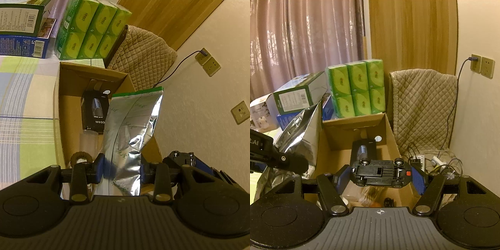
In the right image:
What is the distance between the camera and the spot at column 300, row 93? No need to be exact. Approx. 57 centimetres.
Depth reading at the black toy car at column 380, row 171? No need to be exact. Approx. 13 centimetres.
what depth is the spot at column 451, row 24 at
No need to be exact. Approx. 59 centimetres.
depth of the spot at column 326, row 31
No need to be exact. Approx. 125 centimetres.
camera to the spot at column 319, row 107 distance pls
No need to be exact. Approx. 19 centimetres.
